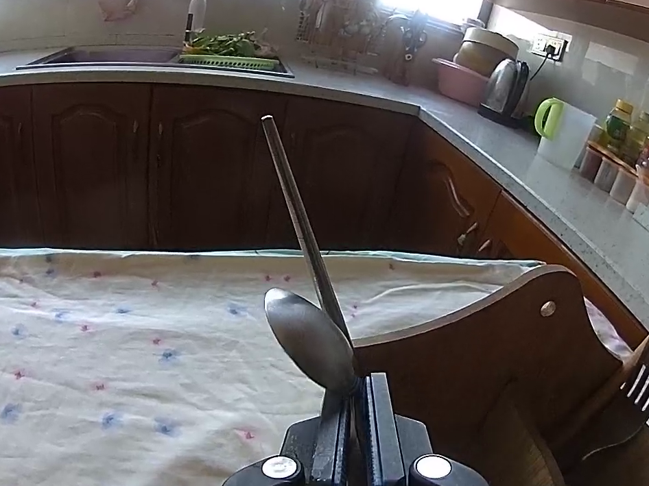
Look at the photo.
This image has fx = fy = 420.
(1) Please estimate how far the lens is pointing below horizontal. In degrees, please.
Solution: roughly 31°
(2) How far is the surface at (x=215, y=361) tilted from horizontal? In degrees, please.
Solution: roughly 0°
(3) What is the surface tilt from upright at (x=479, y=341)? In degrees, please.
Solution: roughly 13°
